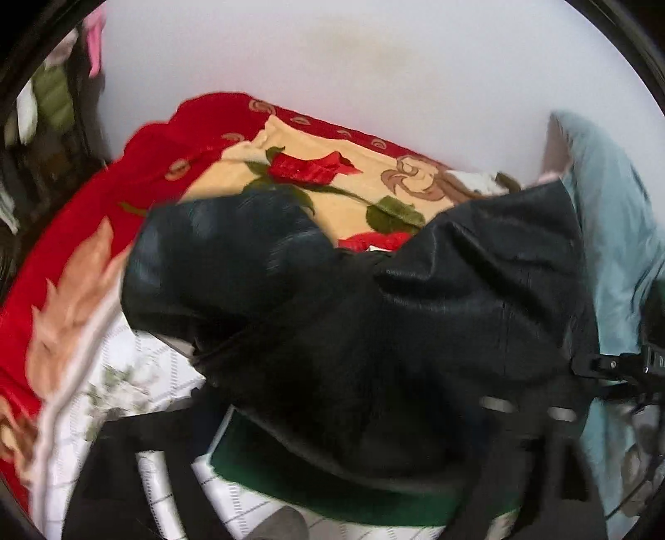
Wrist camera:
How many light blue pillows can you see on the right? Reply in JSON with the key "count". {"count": 1}
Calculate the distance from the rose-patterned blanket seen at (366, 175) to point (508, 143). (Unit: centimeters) Estimated: 42.1 cm.
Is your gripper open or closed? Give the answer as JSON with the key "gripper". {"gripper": "open"}
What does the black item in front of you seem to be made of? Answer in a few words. Leather or imitation leather
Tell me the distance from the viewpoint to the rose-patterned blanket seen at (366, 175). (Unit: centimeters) Its depth is about 47.3 cm.
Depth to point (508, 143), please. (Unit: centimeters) Its depth is about 49.0 cm.
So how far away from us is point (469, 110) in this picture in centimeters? Around 46.9 cm.
